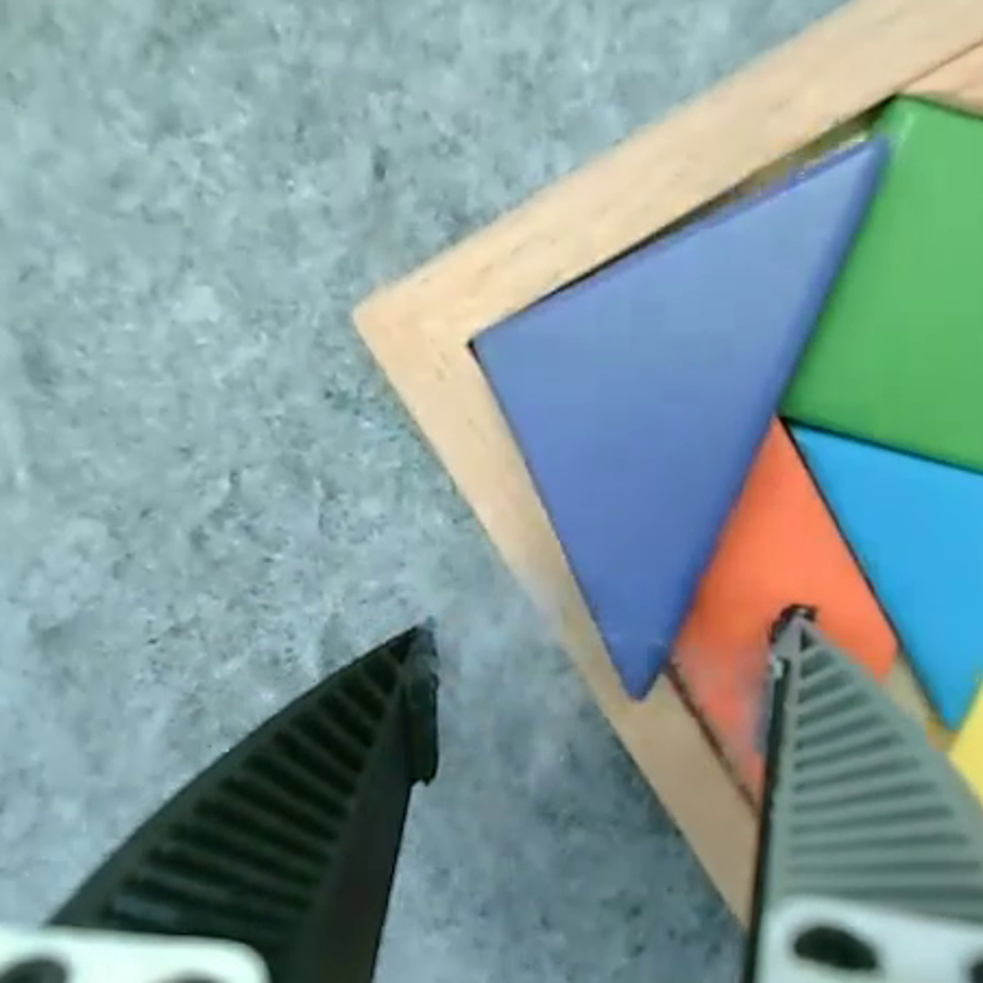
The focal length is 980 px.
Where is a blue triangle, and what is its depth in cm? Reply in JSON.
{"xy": [637, 382], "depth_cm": 11.0}
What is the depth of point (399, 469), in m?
0.126
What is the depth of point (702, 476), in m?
0.112
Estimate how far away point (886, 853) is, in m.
0.085
